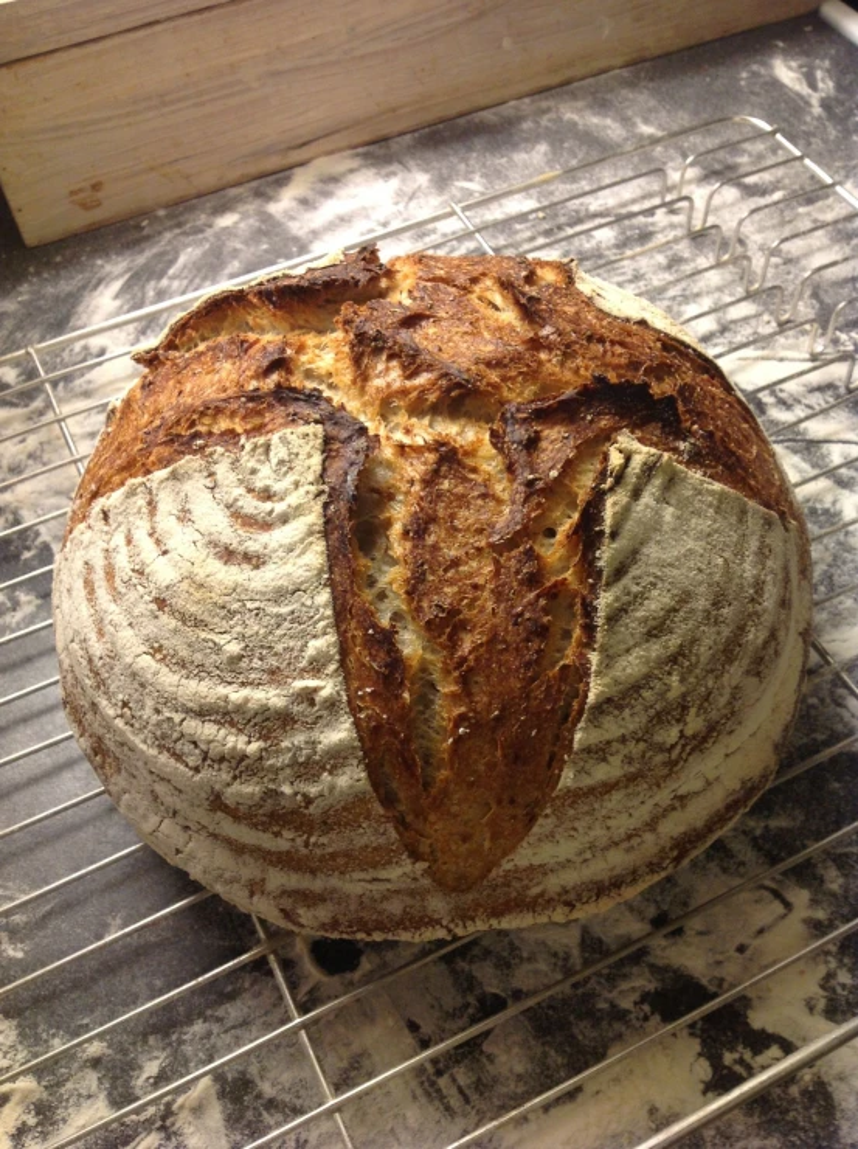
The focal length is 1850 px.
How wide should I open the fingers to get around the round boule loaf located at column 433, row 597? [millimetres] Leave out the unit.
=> 225
